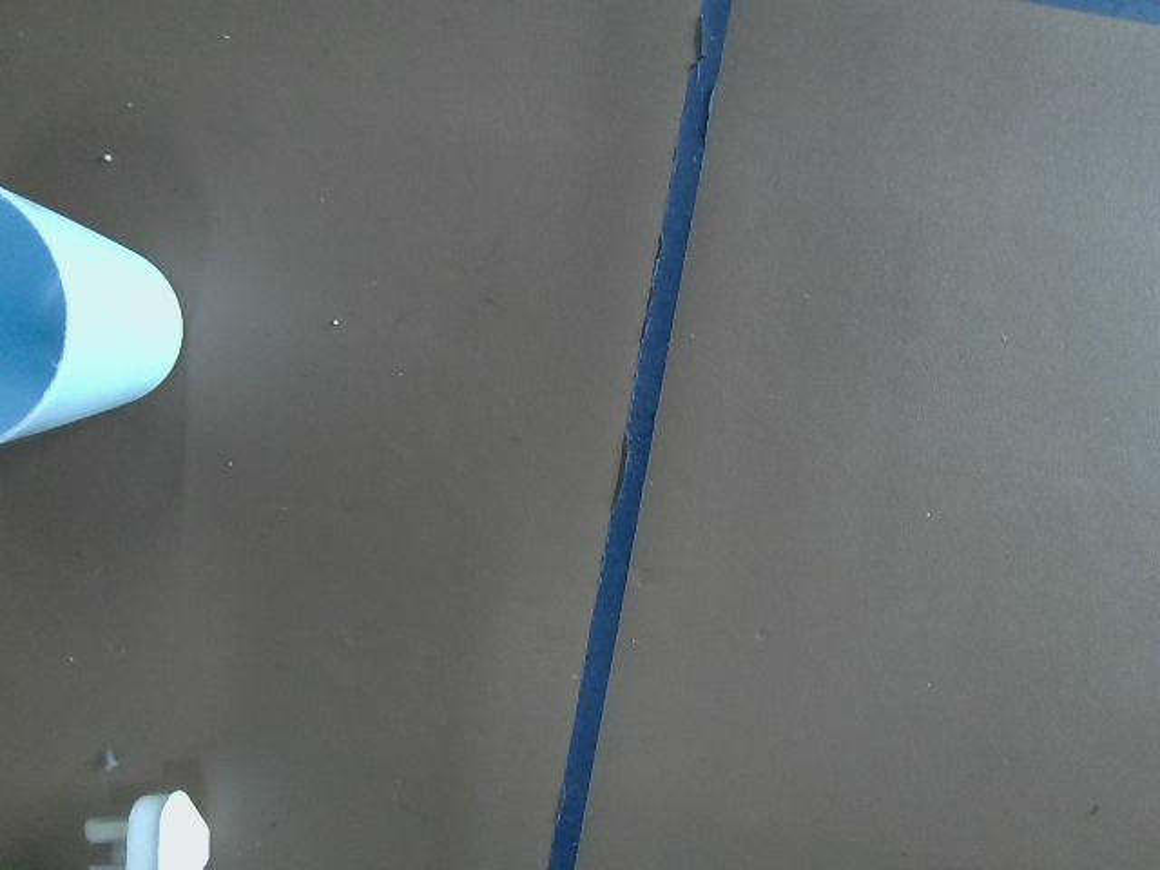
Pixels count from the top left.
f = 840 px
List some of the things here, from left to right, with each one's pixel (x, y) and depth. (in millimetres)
light blue plastic cup: [89, 327], 233 mm
white plug: [160, 831], 295 mm

